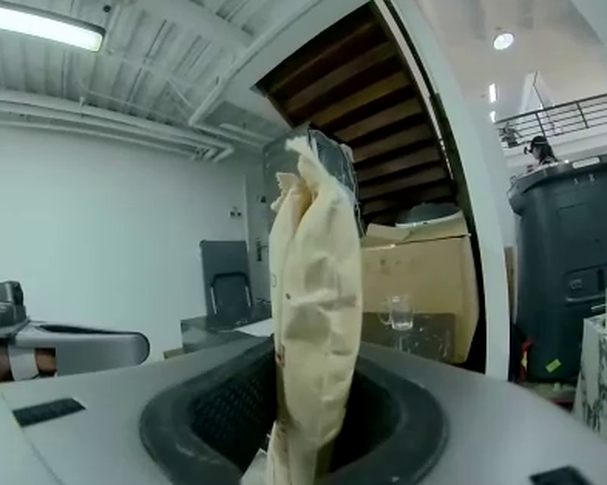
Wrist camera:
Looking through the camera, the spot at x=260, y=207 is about 328.9 cm away.
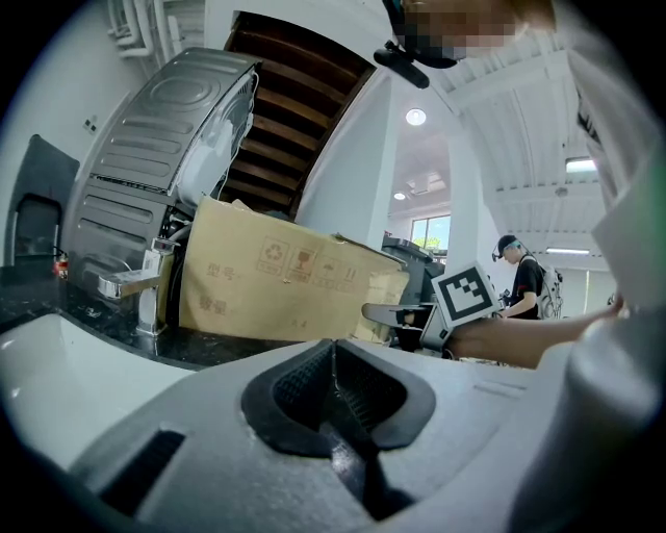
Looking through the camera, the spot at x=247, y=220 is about 27.4 cm away.
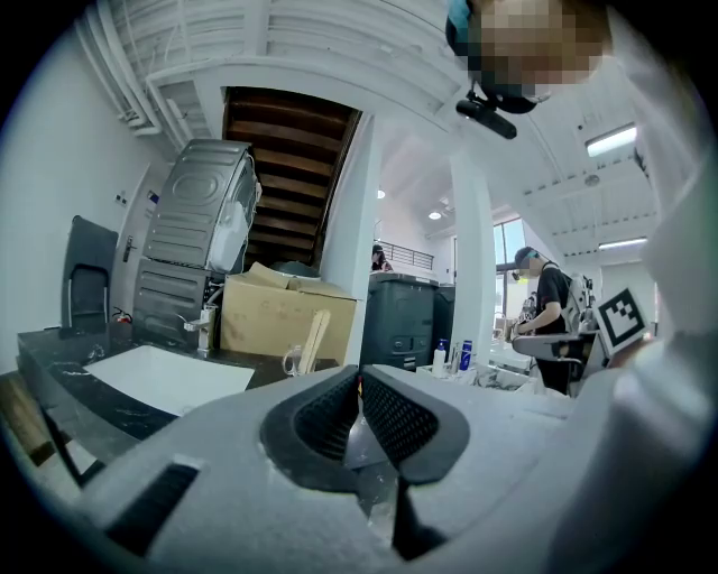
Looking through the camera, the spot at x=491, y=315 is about 104.1 cm away.
